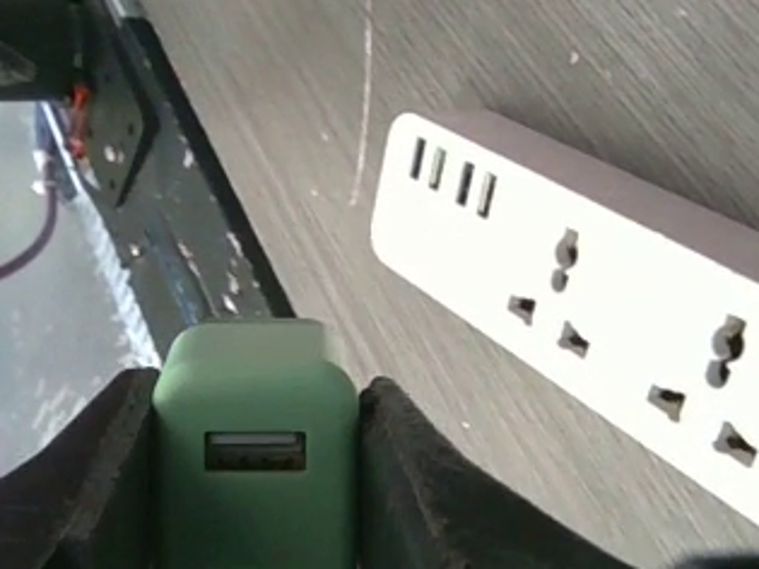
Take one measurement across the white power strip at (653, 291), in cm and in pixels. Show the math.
Actual span ≈ 5.5 cm
Edges: (599, 411), (693, 205)
Span in the image = sqrt((693 - 599)^2 + (411 - 205)^2) = 226 px
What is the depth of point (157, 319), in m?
0.542
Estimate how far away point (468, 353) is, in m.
0.342
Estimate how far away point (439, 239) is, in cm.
30.2
